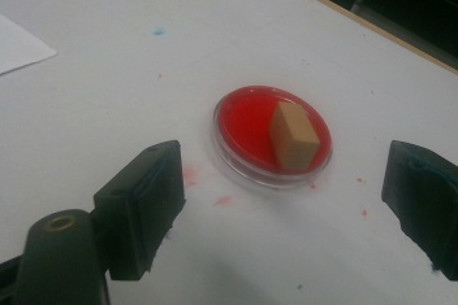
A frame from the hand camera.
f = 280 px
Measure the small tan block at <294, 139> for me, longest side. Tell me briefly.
About 4.0 cm.
